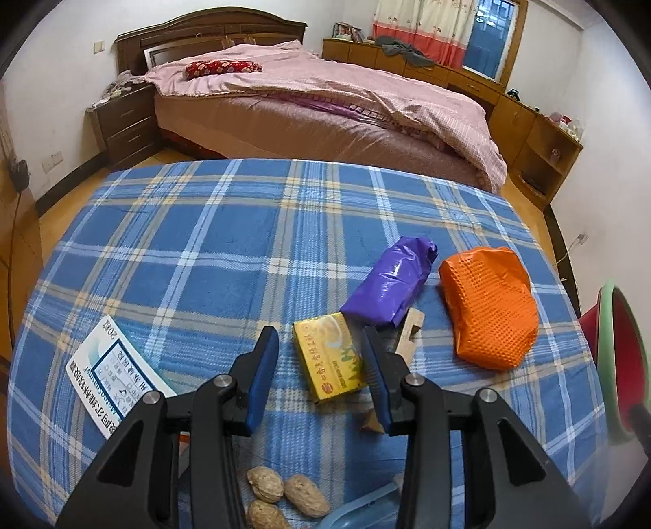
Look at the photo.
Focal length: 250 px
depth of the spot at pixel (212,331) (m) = 0.129
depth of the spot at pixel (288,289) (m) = 0.153
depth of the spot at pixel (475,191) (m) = 0.278
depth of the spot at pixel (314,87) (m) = 0.726
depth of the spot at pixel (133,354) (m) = 0.093
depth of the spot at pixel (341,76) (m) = 1.069
